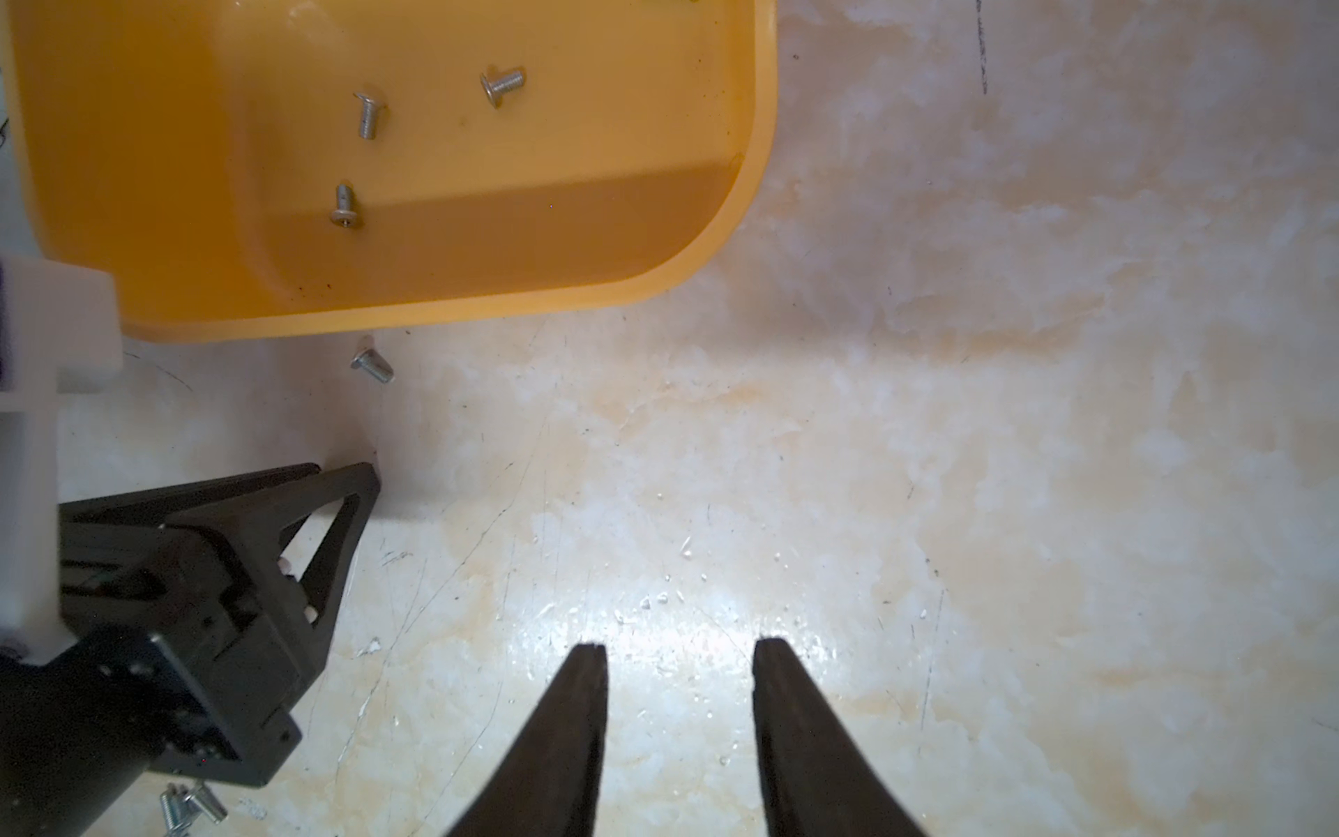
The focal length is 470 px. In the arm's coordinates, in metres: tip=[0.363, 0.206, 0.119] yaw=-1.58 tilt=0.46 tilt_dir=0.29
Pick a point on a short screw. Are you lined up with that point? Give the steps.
Short screw: pixel (374, 106)
Spot straight below the gripper: (711, 531)
Gap right in the picture ≈ -0.141 m
Gap up in the picture ≈ 0.168 m
Picture right, in the arm's axes = (cos(yaw), sin(yaw)) = (cos(-1.58), sin(-1.58)) = (-0.009, -1.000)
Picture up, in the arm's axes = (-sin(yaw), cos(yaw)) = (1.000, -0.009)
Move = gap right * picture right + gap up * picture up = -0.141 * (-0.009, -1.000) + 0.168 * (1.000, -0.009) = (0.169, 0.139) m
New position = tip + move = (0.363, 0.206) + (0.169, 0.139) = (0.532, 0.345) m
Distance to move = sqrt(0.169^2 + 0.139^2) = 0.219 m
Lined up (within 0.02 m)? 0.219 >= 0.02, so no
